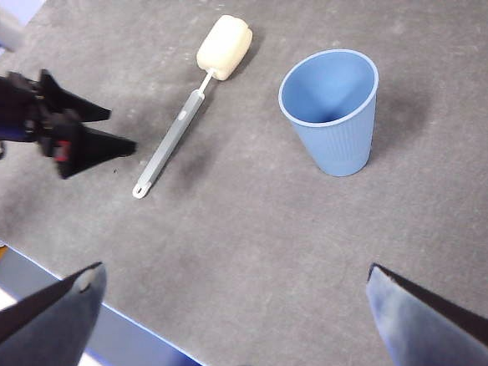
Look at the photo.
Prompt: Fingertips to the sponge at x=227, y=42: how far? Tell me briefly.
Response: About 41.9cm from the sponge at x=227, y=42.

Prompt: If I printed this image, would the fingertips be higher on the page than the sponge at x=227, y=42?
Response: No.

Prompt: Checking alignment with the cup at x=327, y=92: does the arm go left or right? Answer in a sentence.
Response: That's right.

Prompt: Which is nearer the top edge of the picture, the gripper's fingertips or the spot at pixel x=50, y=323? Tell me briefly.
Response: The gripper's fingertips are nearer the top of the picture than the spot at pixel x=50, y=323.

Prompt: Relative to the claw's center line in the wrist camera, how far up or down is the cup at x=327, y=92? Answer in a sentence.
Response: Offset is 3.7cm up.

